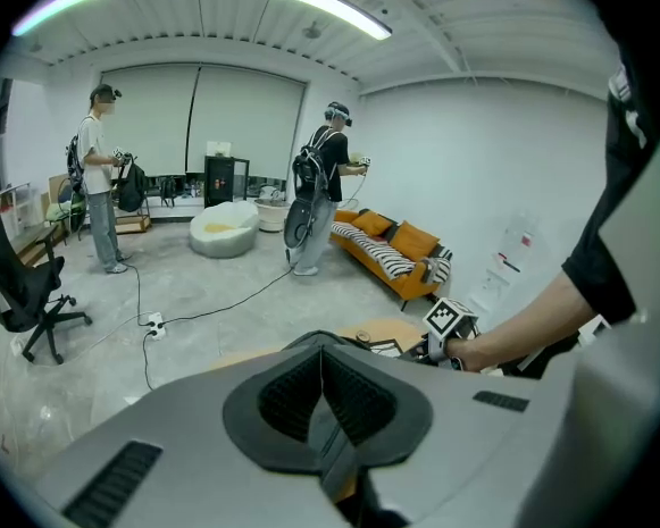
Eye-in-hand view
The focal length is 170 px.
Give me the range from the camera to the spot at (291, 338). Answer: 1.02 meters.
What depth does the camera see the spot at (445, 324) at? Answer: 0.26 meters.
Camera-to-spot at (274, 221) range? Answer: 2.32 meters.
Are the camera and the spot at (257, 258) less than 4 meters apart? Return a boolean. Answer: True
Does the spot at (273, 291) lie farther from the camera than the spot at (317, 254)? Return a boolean. Answer: False
Distance of the spot at (262, 271) from the lens? Answer: 1.56 meters.
